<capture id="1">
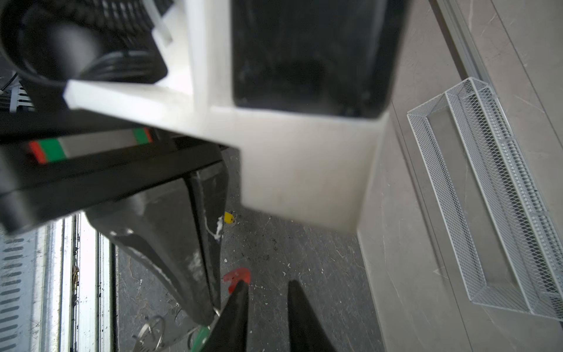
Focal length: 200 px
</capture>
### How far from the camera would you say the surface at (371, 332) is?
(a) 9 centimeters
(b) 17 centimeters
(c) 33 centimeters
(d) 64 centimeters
d

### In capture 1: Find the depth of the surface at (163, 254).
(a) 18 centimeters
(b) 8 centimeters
b

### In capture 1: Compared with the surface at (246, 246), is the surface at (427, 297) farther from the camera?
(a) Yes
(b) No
a

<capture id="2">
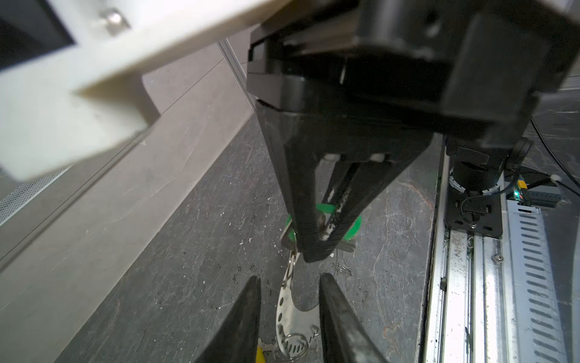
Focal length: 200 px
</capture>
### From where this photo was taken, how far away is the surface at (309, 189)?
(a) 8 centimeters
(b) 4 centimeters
a

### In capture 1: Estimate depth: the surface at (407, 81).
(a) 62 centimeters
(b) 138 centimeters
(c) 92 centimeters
a

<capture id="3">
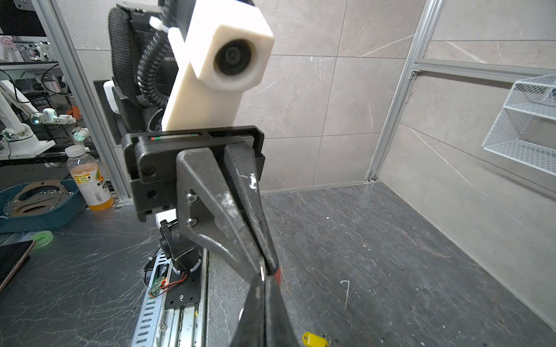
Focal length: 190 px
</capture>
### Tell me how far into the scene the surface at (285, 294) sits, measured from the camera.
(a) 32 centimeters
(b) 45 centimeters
b

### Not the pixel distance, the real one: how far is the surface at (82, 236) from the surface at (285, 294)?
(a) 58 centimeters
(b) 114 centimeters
a

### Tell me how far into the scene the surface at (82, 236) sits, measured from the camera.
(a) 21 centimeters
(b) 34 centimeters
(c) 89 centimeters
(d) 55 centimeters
d

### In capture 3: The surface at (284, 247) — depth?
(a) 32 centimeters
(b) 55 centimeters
b

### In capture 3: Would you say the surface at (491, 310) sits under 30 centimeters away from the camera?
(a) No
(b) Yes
a

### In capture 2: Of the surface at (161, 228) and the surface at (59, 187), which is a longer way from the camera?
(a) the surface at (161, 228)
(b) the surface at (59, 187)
a

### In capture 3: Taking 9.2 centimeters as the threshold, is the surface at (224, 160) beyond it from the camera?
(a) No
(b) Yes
b

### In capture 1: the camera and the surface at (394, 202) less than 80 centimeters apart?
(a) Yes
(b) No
a

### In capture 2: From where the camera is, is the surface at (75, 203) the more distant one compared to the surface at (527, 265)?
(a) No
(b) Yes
b

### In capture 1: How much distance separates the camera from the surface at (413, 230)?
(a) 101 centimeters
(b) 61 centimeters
b

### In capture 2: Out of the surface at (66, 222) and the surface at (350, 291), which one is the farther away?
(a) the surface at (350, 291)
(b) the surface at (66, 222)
b

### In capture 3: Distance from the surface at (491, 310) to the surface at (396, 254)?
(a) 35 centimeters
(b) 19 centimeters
b

